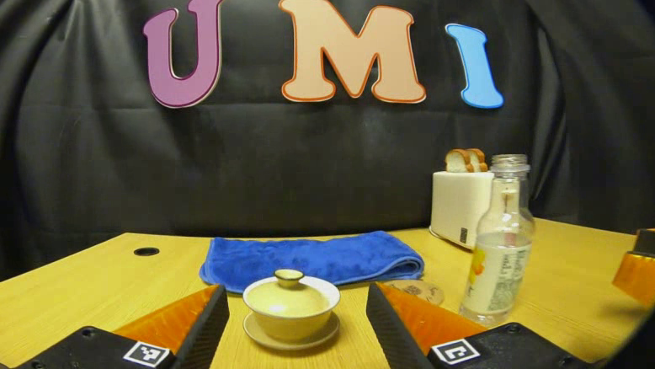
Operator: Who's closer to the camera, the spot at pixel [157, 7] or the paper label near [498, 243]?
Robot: The paper label near [498, 243]
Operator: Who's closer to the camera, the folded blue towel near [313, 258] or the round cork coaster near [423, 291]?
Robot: The round cork coaster
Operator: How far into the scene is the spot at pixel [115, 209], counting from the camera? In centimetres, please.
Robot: Approximately 50.7 centimetres
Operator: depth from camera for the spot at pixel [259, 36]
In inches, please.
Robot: Approximately 20.5 inches
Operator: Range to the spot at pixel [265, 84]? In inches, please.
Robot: Approximately 21.1 inches
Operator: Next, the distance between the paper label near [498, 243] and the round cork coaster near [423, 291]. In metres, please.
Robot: Approximately 0.137 metres
